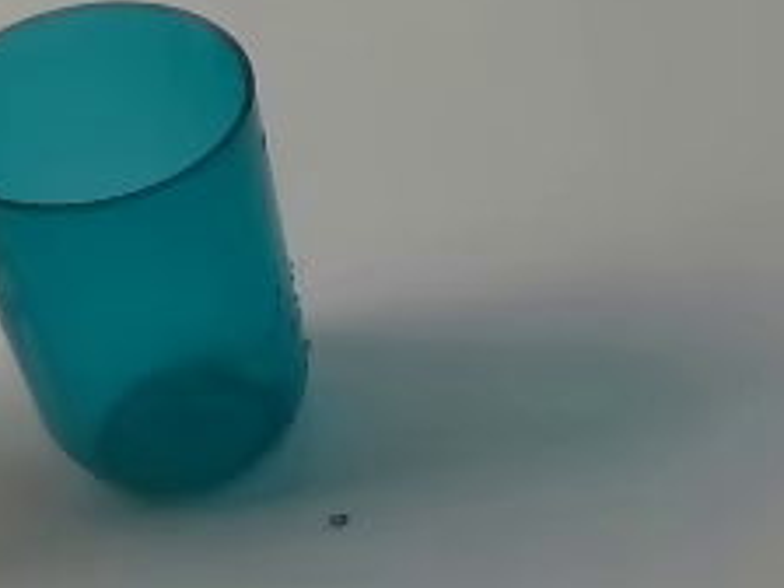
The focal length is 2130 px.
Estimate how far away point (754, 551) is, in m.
0.48
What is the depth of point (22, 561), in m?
0.48
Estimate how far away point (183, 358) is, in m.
0.47
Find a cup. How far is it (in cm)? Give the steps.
Location: (96, 131)
Edge pixels: (47, 14), (244, 467)
Size in the image = √((244 - 47)² + (467 - 14)²) = 494 px
Physical size ≈ 10.9 cm
Depth = focal length × physical size / size in the image = 2130 × 10.9 / 494 = 47.0 cm
